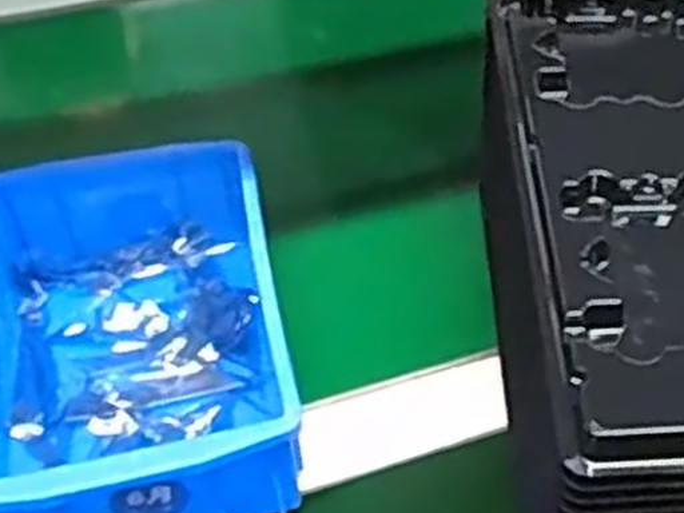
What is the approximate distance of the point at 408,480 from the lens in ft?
1.490

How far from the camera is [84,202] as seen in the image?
55.3 centimetres

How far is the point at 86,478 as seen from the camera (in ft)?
1.309

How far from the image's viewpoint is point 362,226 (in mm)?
589

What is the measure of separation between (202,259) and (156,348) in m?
0.071

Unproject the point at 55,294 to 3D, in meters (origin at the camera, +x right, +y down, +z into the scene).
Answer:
(-0.141, 0.019, 0.557)

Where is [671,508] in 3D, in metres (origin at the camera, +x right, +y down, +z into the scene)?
(0.104, 0.080, 0.318)

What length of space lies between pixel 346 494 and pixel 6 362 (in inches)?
6.81

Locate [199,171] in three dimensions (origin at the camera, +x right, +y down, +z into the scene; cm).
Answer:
(-7.0, -4.3, 55.1)

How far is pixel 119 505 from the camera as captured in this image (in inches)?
16.61

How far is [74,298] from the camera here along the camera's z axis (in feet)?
1.826

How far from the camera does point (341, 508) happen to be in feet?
1.469

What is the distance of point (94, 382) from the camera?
502mm

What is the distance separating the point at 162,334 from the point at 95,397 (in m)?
0.044

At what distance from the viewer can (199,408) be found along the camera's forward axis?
0.486 meters
